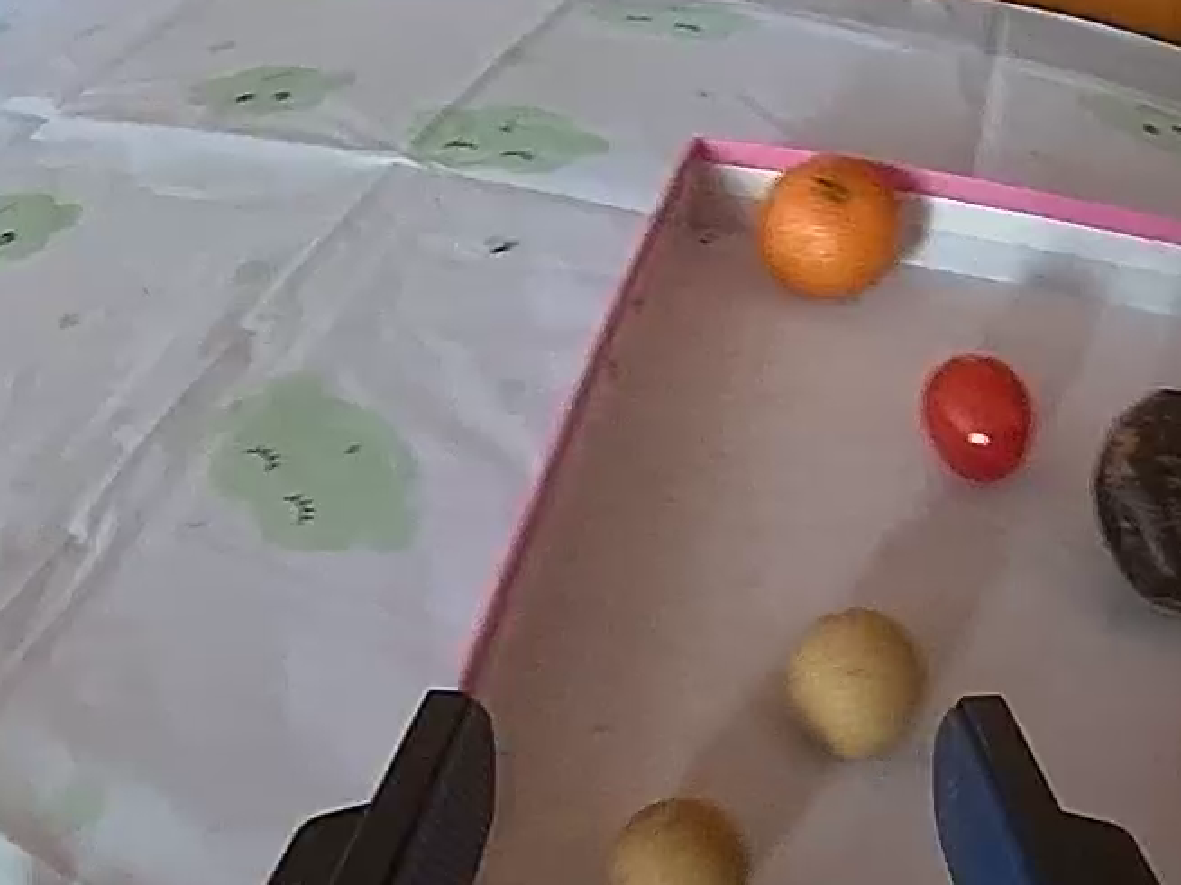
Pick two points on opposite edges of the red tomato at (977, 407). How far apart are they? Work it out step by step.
Real span ≈ 2.9 cm
Edge pixels: (977, 355), (977, 482)
Span in pixels = 482 - 355 = 127 px
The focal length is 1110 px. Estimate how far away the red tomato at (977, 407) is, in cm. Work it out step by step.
Depth = focal length × real span / span in pixels = 1110 × 2.9 / 127 = 25.3 cm
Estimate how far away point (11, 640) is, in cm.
21.3
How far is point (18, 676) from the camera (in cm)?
20.6
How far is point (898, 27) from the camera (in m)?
0.454
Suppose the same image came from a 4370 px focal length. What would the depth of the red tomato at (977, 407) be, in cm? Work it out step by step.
Depth = focal length × real span / span in pixels = 4370 × 2.9 / 127 = 99.8 cm
